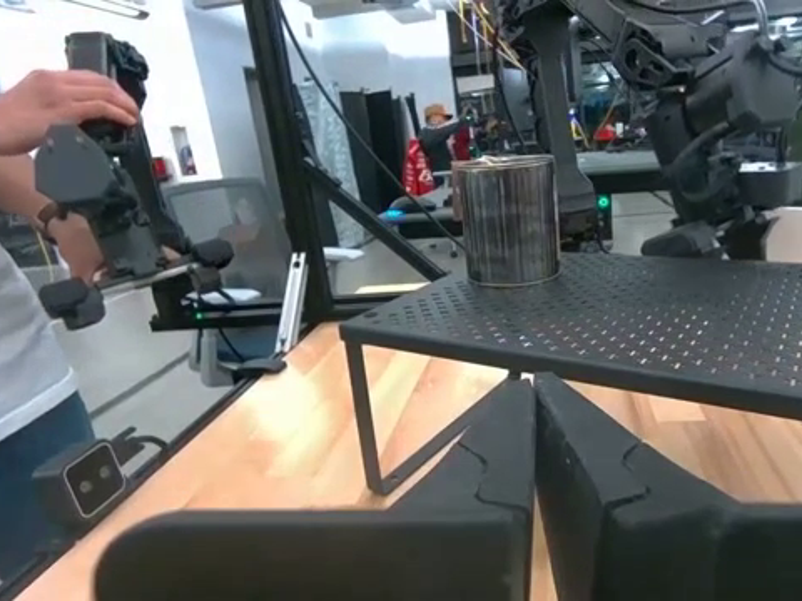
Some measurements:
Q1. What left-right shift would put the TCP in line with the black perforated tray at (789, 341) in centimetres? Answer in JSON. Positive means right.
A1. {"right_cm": 14.2}

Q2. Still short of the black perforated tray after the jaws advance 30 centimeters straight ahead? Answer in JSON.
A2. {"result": false}

